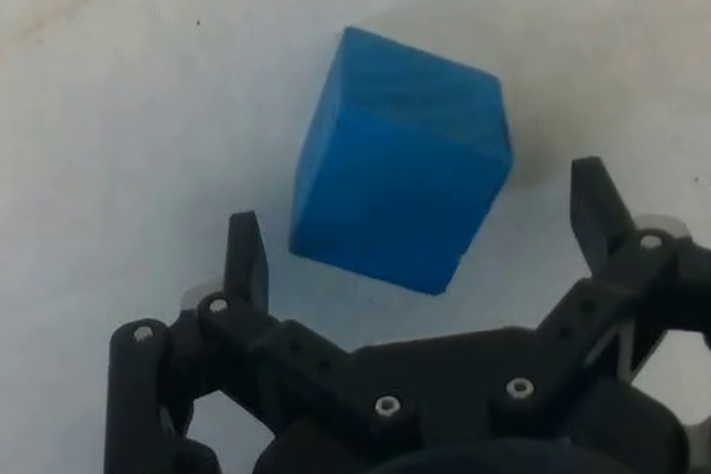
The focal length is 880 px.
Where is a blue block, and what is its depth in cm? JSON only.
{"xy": [402, 159], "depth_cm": 23.2}
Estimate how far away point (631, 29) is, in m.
0.26
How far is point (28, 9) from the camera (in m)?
0.27
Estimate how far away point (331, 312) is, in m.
0.34
